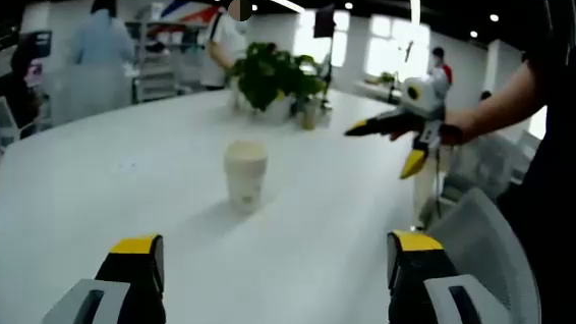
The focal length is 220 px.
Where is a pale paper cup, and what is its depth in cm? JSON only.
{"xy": [244, 172], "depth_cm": 32.7}
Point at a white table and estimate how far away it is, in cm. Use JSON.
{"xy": [129, 200], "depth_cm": 34.3}
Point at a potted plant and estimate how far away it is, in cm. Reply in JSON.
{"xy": [277, 78], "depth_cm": 72.5}
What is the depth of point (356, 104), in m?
1.43
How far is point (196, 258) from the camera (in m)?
0.26
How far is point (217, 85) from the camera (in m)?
1.60
